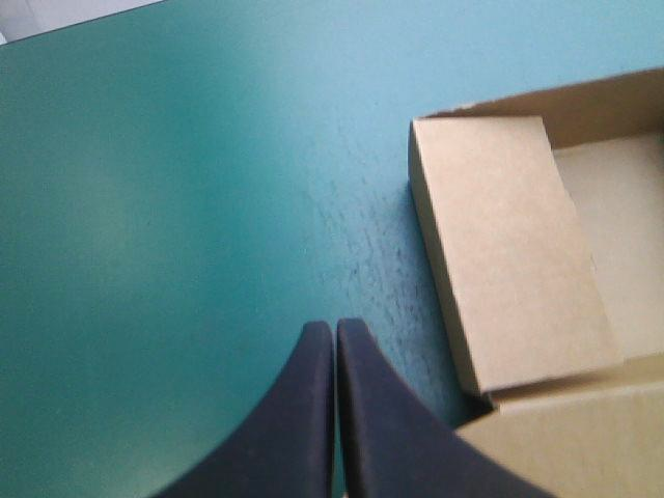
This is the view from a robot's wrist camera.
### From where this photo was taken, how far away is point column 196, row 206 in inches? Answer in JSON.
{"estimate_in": 17.4}

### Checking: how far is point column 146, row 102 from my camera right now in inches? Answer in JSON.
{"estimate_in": 18.8}

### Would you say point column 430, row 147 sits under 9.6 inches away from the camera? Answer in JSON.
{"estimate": false}

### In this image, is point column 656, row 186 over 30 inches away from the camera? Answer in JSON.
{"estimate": false}

